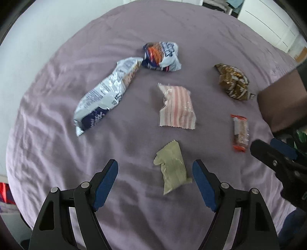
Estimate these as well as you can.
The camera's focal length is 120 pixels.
the pale green packet at (172, 167) range from camera:
0.12 m.
est. distance the purple sheet at (57, 154) to the orange-ended bar at (240, 133):
0.27 m.
est. distance the pale green packet at (172, 167) to the pink striped packet at (177, 106):
0.07 m.
the purple sheet at (57, 154) distance from viewpoint:
0.12 m.
lens-to-orange-ended bar at (240, 133) distance:
0.15 m.
the spot at (183, 162) depth value:
0.12 m.
